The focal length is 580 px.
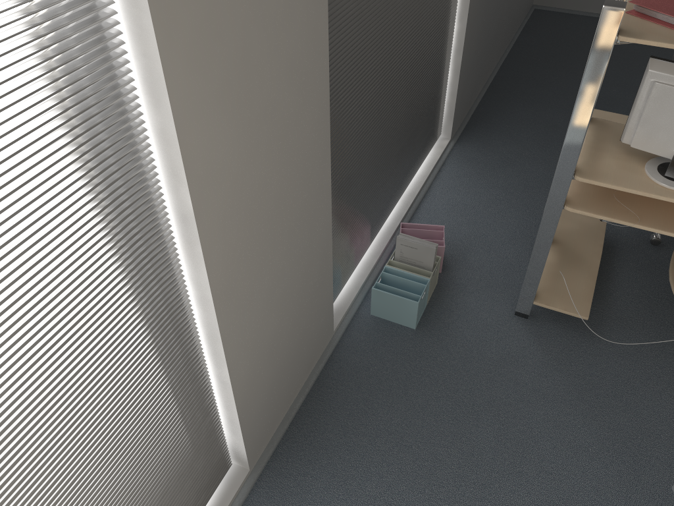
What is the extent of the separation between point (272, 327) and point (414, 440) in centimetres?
85

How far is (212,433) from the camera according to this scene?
2087 mm

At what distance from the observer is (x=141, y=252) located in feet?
4.69

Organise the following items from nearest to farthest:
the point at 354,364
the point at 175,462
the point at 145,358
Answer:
1. the point at 145,358
2. the point at 175,462
3. the point at 354,364

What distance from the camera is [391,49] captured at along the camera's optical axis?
2.73m

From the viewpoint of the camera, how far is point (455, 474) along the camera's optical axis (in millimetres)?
2391

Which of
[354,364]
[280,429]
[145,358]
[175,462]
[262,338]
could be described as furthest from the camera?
[354,364]

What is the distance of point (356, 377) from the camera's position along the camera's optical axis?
108 inches

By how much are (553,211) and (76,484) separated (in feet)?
6.84

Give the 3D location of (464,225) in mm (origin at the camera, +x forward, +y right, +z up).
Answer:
(3582, 782, 168)

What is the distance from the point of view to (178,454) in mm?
1895

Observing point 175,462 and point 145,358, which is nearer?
point 145,358

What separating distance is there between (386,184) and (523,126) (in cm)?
176

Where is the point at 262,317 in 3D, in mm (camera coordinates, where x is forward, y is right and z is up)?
(2049, -262, -228)

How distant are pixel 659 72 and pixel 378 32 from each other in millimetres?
1128

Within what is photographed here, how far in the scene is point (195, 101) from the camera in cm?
136

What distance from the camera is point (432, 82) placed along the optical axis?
141 inches

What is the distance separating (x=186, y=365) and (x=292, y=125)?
0.82 metres

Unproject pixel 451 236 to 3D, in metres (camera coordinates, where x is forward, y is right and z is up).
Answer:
(3.50, 0.69, 0.10)

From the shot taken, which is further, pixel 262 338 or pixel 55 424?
pixel 262 338

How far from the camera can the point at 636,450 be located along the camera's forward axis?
2.46 meters

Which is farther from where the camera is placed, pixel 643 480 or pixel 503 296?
pixel 503 296

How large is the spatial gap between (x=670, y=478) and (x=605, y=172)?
50.1 inches
